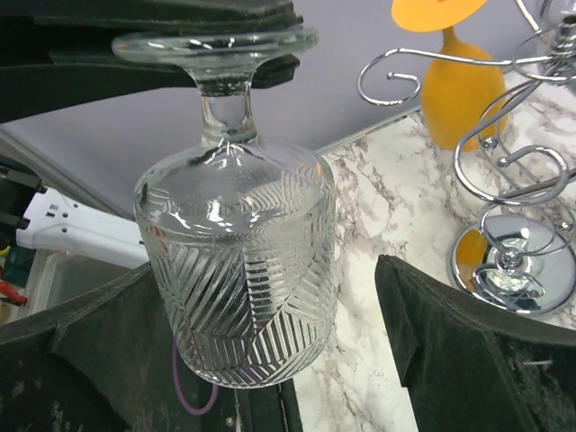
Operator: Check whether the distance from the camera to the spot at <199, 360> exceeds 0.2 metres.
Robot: No.
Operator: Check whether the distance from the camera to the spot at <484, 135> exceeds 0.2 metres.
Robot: Yes.
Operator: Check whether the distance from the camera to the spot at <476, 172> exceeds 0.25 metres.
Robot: Yes.
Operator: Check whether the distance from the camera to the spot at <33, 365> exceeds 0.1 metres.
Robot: No.
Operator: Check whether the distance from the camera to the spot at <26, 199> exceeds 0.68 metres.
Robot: No.
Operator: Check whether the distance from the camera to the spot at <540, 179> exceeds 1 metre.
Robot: No.
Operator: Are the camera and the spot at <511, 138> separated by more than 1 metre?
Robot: No.
